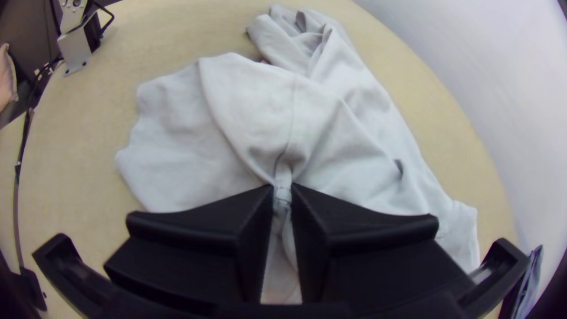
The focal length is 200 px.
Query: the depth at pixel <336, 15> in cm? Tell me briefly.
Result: Maybe 39.5 cm.
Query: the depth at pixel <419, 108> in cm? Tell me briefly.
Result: Maybe 25.9 cm.
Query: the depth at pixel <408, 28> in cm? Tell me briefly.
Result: Maybe 45.0 cm.
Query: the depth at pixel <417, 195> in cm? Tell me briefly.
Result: Maybe 14.6 cm.
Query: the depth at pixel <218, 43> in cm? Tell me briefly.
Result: Maybe 23.7 cm.
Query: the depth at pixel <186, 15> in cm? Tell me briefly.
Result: Maybe 27.4 cm.
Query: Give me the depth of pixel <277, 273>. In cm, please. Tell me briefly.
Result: Approximately 11.2 cm.
